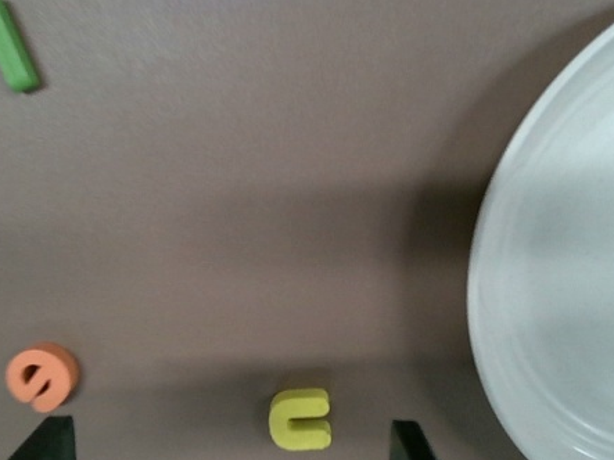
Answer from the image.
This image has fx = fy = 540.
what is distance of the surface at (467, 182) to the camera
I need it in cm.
19.9 centimetres.
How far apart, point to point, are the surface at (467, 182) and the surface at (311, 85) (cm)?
6.7 centimetres.
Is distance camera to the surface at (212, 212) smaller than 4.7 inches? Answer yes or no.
No.
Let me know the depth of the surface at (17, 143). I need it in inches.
7.6 inches.
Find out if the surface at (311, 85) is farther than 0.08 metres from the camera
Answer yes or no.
Yes.
